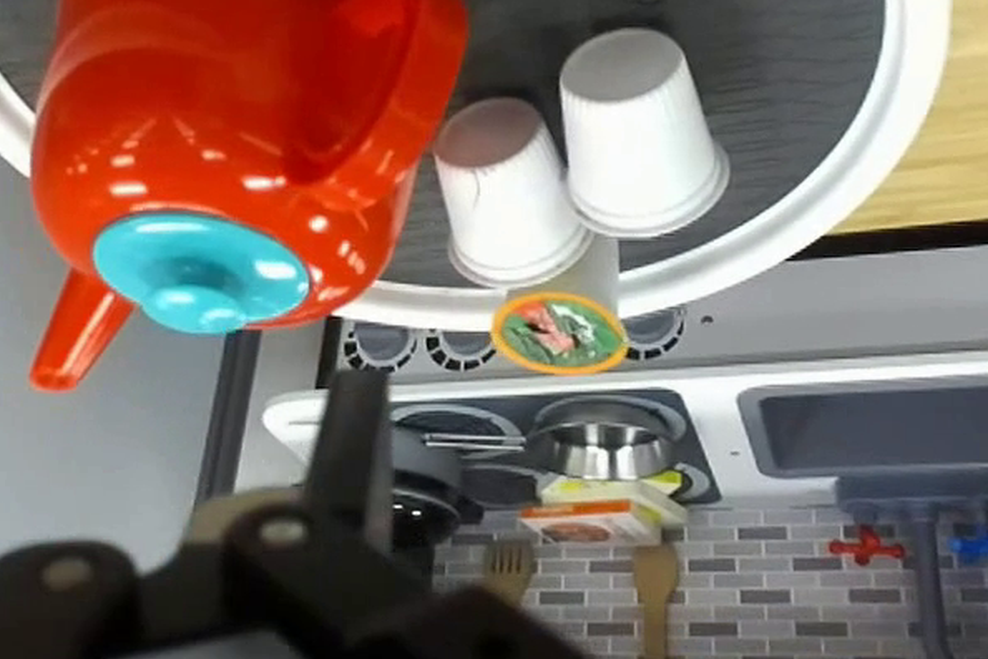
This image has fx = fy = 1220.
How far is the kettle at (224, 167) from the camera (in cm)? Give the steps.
Real size ≈ 9.6 cm
Endpoints: (35, 127), (405, 207)
Apparent size = √((405 − 35)² + (207 − 127)²) = 379 px
Depth = focal length × real size / apparent size = 1220 × 9.6 / 379 = 30.9 cm
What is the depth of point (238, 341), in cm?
142.0
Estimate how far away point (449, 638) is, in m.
0.092
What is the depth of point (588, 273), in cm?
40.0
